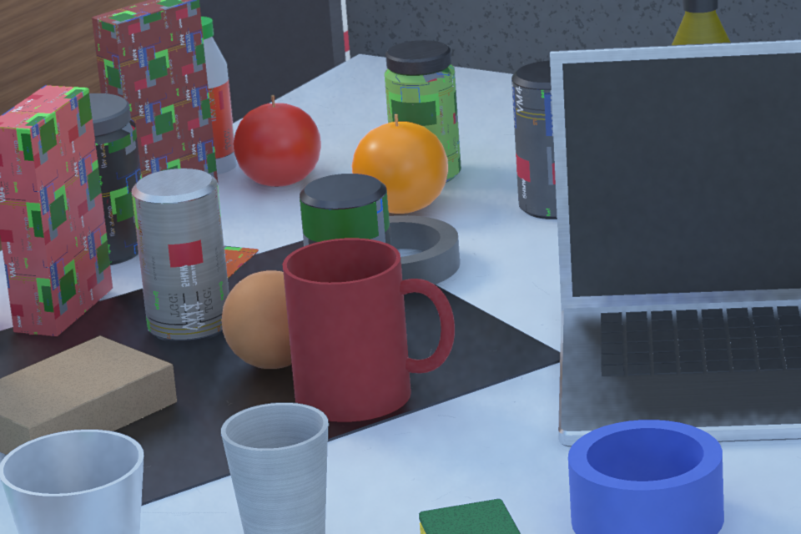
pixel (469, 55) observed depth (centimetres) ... 261
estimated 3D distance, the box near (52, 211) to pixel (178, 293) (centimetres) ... 12
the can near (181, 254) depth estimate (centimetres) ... 201
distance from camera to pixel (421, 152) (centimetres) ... 222
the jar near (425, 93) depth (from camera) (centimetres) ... 228
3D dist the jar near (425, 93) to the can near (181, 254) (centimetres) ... 36
